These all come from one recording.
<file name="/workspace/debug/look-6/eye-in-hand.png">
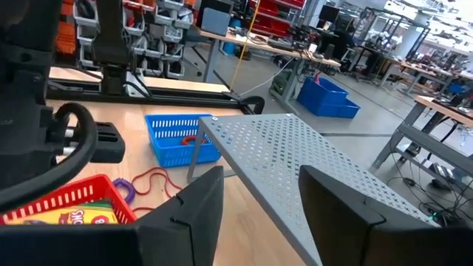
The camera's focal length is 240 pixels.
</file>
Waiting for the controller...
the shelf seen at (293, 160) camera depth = 1.1 feet
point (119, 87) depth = 1.9 feet
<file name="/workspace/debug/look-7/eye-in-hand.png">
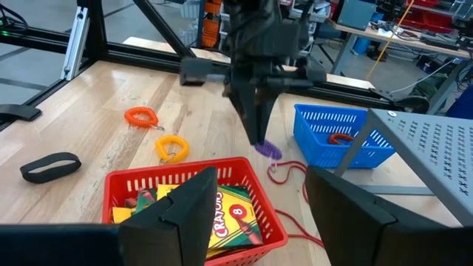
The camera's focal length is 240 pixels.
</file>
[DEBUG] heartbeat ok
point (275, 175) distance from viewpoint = 1.2 feet
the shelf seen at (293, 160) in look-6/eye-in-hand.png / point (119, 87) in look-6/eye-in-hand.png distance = 1.5 feet
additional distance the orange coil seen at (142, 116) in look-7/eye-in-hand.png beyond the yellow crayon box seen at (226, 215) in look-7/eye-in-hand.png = 0.6 feet
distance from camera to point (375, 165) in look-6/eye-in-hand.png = 8.2 feet
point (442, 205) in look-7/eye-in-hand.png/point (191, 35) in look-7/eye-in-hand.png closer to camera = Point (442, 205) in look-7/eye-in-hand.png
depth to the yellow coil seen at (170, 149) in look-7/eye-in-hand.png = 1.2 feet
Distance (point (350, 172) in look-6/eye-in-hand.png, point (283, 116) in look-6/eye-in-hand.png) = 0.5 feet
